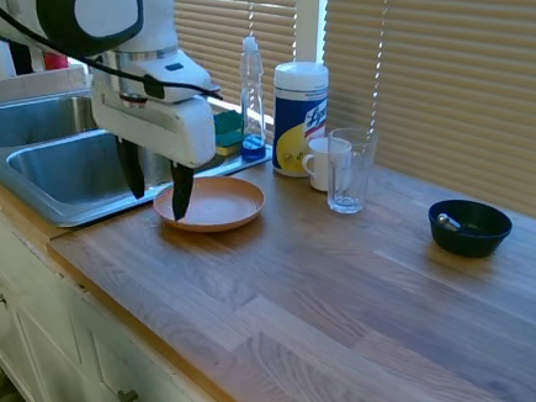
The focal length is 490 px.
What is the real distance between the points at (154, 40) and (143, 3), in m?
0.050
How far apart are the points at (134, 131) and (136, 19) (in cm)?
16.1
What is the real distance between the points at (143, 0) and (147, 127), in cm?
15.2
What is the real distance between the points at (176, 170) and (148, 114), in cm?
7.5
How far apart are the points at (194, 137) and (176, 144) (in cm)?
3.4
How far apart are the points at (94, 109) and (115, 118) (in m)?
0.044
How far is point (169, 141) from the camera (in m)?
0.581
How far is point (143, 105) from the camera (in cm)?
57.5
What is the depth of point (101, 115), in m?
0.648
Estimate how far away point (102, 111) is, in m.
0.643
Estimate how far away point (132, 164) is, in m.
0.674
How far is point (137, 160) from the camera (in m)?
0.679
